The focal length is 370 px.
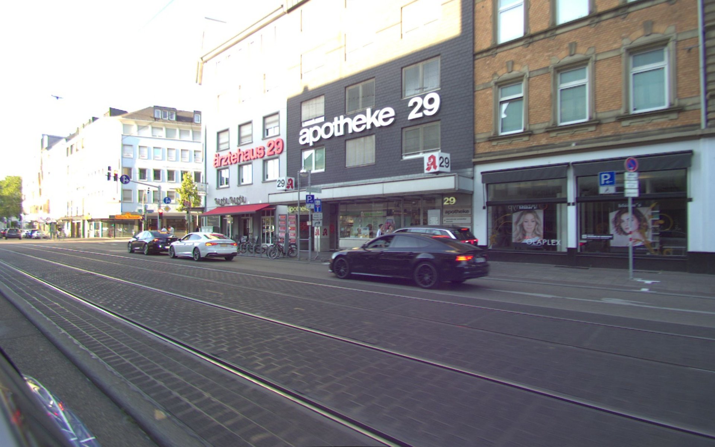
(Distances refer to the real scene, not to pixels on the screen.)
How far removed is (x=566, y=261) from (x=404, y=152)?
881 centimetres

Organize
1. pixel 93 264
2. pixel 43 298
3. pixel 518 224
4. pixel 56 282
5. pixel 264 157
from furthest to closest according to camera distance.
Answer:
pixel 264 157 > pixel 518 224 > pixel 93 264 > pixel 56 282 > pixel 43 298

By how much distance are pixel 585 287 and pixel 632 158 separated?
5.76 m

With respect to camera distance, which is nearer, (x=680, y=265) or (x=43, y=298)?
(x=43, y=298)

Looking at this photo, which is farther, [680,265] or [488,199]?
[488,199]

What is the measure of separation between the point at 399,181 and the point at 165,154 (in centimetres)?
4792

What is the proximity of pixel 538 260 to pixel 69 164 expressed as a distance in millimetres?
77213

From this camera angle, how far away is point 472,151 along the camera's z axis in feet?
53.7

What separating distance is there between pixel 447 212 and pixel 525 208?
331 cm

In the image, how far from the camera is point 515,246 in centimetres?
1576

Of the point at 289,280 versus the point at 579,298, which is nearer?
the point at 579,298

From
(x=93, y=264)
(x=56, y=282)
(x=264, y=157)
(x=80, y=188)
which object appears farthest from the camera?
(x=80, y=188)

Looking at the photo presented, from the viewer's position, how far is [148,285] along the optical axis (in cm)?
937

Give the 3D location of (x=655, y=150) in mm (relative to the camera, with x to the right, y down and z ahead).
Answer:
(10102, -2309, 12341)

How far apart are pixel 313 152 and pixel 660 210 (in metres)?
17.3

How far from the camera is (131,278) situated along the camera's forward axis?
10.7 metres

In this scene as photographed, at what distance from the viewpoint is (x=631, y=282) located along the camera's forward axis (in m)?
10.5

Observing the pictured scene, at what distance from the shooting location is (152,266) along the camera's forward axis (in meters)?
14.4

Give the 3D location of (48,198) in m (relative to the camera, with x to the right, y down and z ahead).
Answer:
(-61.74, -4.67, 75.70)

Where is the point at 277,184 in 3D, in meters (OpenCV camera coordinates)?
(-5.23, -2.57, 25.98)

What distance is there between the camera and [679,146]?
11.9 meters

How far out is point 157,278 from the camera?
10.7m

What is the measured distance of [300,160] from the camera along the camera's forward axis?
24174mm
